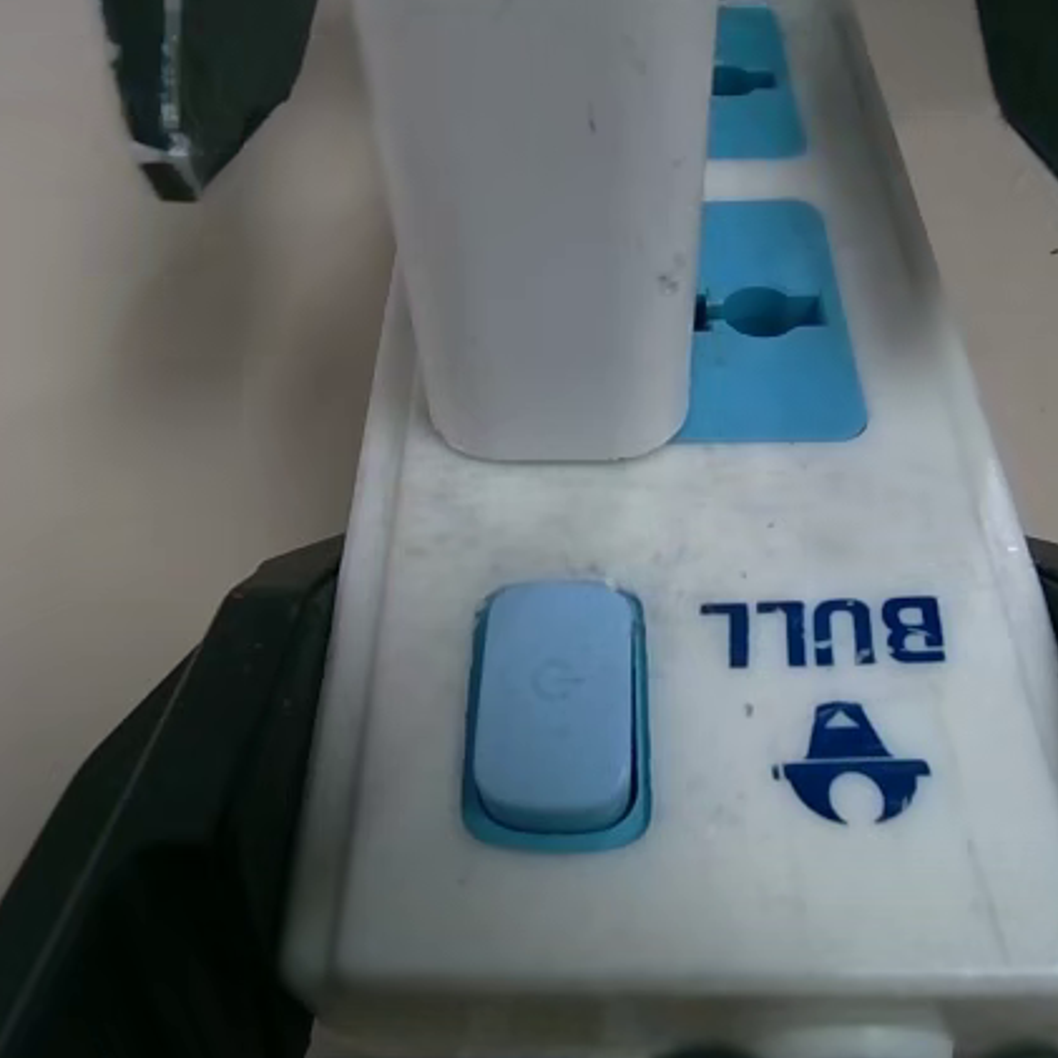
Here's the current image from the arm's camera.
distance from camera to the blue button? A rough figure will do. Looking through the camera, the blue button is about 7 centimetres away.
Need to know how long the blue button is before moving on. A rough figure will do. The true length of the blue button, not its pixel size, is 2 centimetres.
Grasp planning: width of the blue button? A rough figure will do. To fit around the blue button, the fingers should spread 1 centimetre.
